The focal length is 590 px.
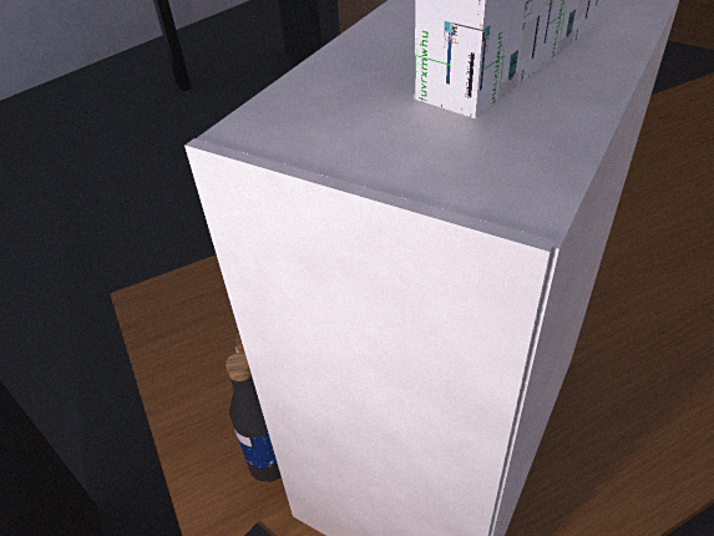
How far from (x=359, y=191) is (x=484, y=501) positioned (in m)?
0.304

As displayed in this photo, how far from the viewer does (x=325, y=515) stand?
0.721 metres

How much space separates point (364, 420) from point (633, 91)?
1.104 feet

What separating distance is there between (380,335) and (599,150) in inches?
7.50

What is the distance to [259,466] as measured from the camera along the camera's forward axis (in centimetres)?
79.8

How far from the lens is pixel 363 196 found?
0.346 metres

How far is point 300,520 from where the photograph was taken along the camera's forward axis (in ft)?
2.568

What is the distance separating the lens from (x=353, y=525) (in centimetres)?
69.5

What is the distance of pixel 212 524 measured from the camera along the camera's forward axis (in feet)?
2.585

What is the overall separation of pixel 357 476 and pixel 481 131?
0.378 metres

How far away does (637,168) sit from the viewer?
1319 mm

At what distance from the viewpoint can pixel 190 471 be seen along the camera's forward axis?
845mm

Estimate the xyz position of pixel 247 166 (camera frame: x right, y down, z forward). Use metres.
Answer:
(-0.071, -0.066, 0.381)

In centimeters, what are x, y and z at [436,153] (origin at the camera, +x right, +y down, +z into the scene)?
(5.1, -7.3, 37.5)

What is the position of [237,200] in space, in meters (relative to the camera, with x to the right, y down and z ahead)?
(-0.083, -0.047, 0.409)

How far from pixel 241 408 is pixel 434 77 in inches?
18.86

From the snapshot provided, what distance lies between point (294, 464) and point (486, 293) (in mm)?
411

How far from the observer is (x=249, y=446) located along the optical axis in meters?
0.765
